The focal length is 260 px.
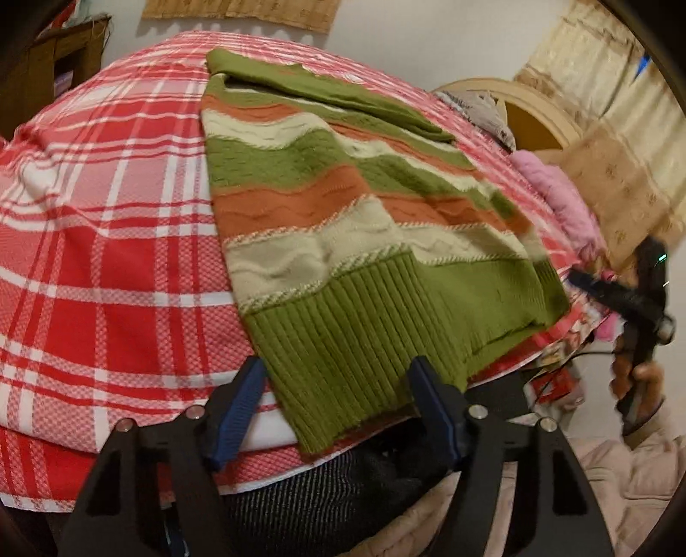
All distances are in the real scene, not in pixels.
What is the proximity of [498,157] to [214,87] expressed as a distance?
992 millimetres

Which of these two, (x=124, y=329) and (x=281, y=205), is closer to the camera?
(x=124, y=329)

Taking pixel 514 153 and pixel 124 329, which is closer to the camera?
pixel 124 329

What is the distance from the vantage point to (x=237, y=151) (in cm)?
14.5

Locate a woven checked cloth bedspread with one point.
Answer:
(107,257)

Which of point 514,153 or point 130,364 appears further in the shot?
point 514,153

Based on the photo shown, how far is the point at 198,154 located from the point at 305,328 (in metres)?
0.134

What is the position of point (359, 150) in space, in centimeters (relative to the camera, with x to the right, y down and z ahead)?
(2.2, -12.7, 21.0)

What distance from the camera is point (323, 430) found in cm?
10.8

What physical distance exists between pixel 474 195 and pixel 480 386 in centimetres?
21.4

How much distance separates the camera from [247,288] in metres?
0.119

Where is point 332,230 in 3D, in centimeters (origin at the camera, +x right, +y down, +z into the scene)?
(-0.2, -3.3, 13.8)

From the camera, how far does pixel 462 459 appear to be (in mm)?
59

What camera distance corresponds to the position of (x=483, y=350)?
15.5 centimetres

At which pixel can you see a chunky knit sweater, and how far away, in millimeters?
(343, 240), 134 millimeters

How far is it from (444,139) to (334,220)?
363 millimetres

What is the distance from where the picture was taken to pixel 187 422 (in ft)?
0.222

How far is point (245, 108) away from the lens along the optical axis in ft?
0.587

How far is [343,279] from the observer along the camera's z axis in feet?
0.409
